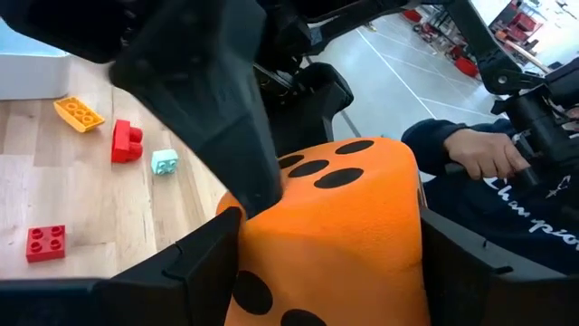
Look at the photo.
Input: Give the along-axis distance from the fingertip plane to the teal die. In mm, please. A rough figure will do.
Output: 319
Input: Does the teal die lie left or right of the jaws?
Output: left
